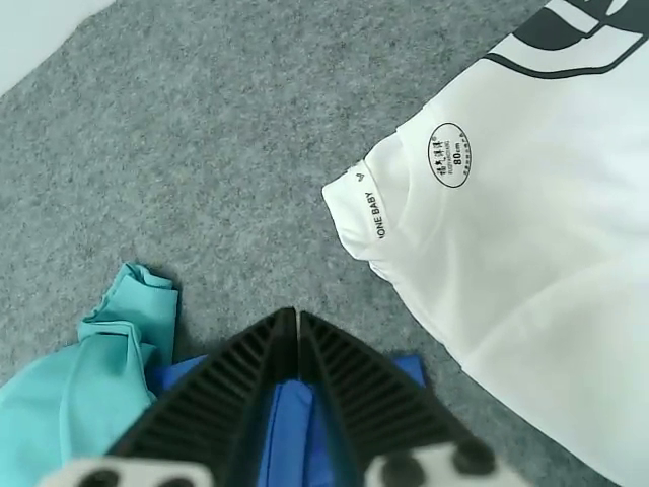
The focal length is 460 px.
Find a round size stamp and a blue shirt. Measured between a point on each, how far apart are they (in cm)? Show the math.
Round size stamp: pixel (448, 154), depth ≈ 22.7 cm
Blue shirt: pixel (289, 416), depth ≈ 23.0 cm
Gap in the image plane ≈ 15.3 cm
Depth gap = 23.0 − 22.7 = 0.3 cm
Total distance = √(gap in the image plane² + depth gap²) = √(15.3² + 0.3²) = 15.3 cm
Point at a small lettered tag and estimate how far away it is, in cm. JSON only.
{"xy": [375, 208], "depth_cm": 22.6}
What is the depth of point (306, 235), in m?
0.27
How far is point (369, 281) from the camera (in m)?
0.25
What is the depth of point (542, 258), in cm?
21.7
